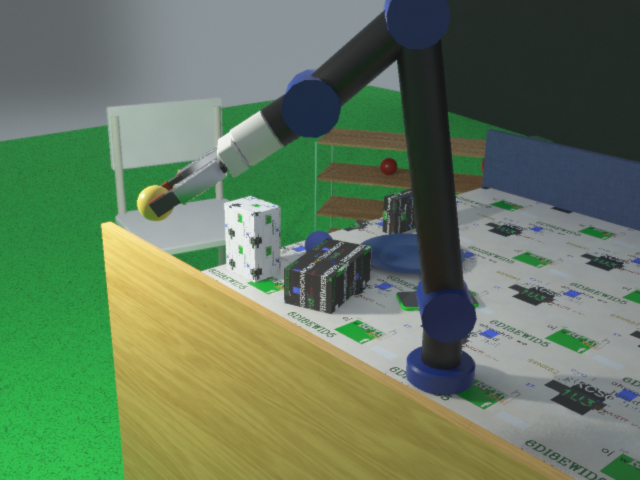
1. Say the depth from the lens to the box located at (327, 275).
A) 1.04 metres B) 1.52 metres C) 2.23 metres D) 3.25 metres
B
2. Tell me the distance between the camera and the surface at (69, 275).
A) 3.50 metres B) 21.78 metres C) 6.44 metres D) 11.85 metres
A
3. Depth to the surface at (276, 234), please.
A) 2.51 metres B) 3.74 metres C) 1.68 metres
C
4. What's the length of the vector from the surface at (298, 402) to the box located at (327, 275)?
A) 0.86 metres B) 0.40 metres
B
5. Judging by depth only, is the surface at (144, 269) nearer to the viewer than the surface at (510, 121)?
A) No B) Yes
B
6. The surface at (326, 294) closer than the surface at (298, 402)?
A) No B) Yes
A
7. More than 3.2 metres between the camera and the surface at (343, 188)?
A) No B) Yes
B
